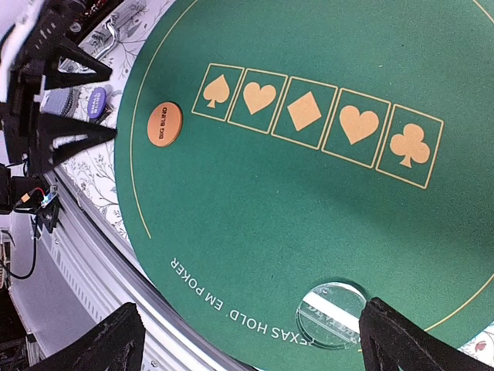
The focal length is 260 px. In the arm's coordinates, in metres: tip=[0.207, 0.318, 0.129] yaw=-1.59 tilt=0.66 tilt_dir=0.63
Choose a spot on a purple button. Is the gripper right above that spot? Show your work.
Purple button: pixel (96, 103)
Going straight down, the gripper lands at: (314, 258)
Error right in the picture: about -0.281 m
Error up in the picture: about 0.185 m
Picture right, in the arm's axes = (cos(yaw), sin(yaw)) = (cos(-1.59), sin(-1.59)) = (-0.019, -1.000)
Picture up, in the arm's axes = (-sin(yaw), cos(yaw)) = (1.000, -0.019)
Move = error right * picture right + error up * picture up = -0.281 * (-0.019, -1.000) + 0.185 * (1.000, -0.019) = (0.190, 0.277) m
New position = tip + move = (0.207, 0.318) + (0.190, 0.277) = (0.397, 0.595) m
Length of the move = sqrt(0.190^2 + 0.277^2) = 0.336 m
Lined up (within 0.02 m)? 0.336 >= 0.02, so no
